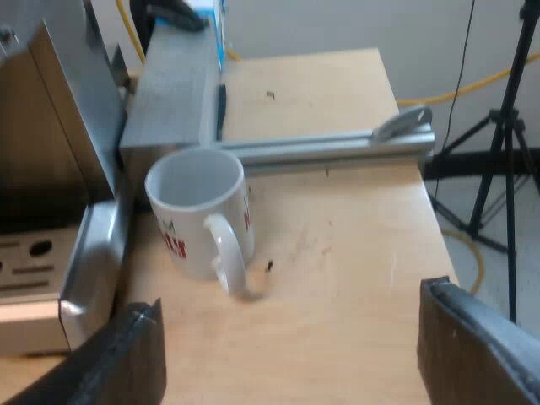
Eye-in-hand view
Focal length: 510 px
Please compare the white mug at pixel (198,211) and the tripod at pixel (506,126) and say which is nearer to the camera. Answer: white mug
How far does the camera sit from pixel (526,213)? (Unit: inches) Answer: 60.5
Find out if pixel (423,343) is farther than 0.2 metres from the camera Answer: No.
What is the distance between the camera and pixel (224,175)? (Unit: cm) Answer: 46.0
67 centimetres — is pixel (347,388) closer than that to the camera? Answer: Yes.
